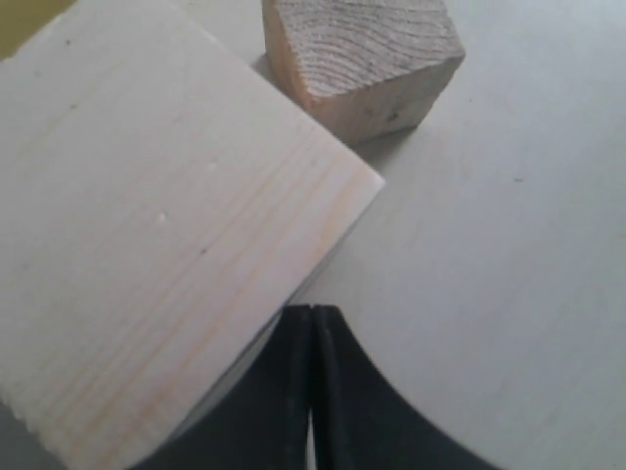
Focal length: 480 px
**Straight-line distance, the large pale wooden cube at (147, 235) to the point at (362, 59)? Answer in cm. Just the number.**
8.1

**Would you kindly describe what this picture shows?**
Two pale wooden blocks, one appearing larger than the other, rest on a light grey surface, with a dark pointed gripper at the bottom and a yellowish patch in the top-left corner.

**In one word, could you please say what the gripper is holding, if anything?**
Nothing

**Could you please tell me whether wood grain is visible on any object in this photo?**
Yes, wood grain is visible.

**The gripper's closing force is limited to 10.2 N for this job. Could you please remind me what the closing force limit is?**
The closing force limit is 10.2 N.

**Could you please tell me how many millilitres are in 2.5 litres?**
2500 millilitres

